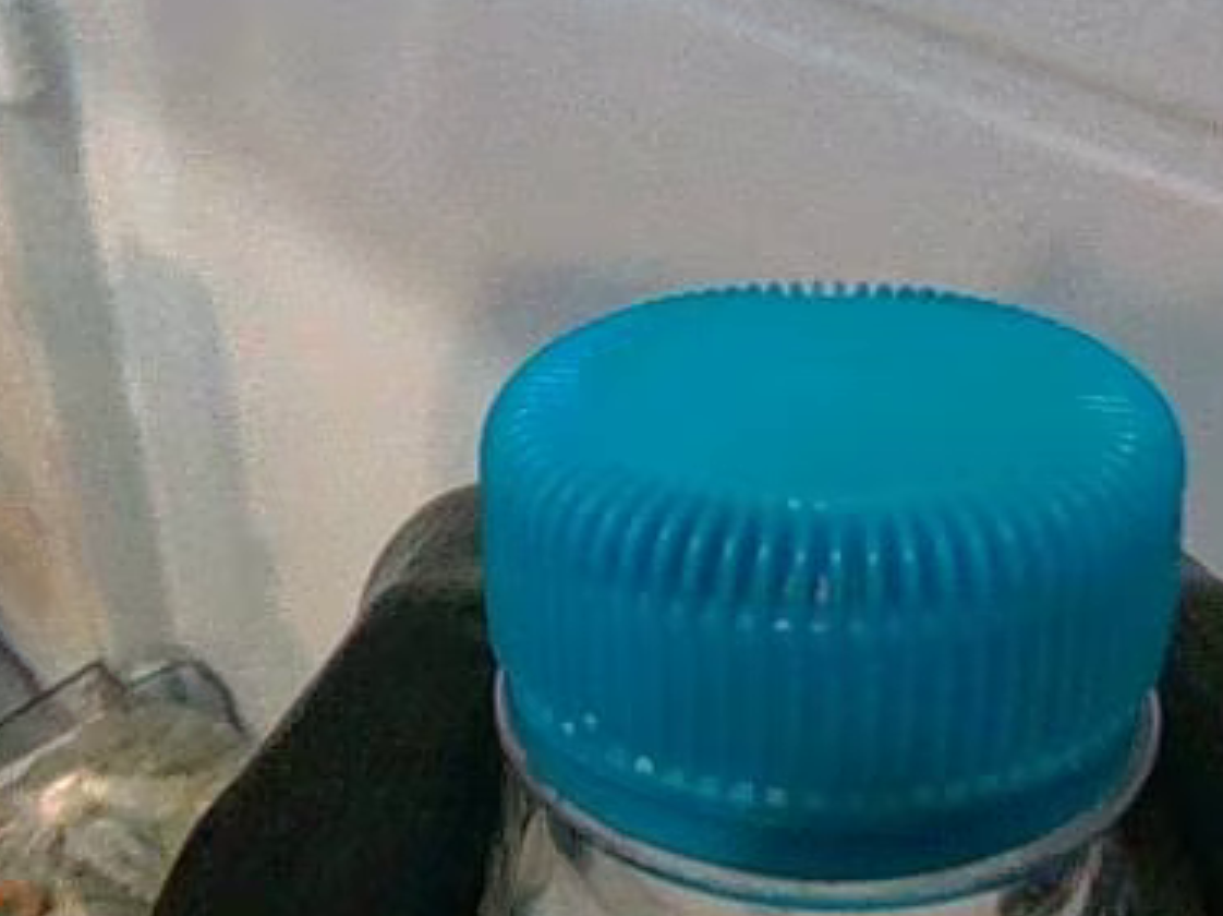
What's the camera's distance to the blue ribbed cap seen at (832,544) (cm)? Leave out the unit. 5.6
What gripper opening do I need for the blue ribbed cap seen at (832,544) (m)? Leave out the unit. 0.032
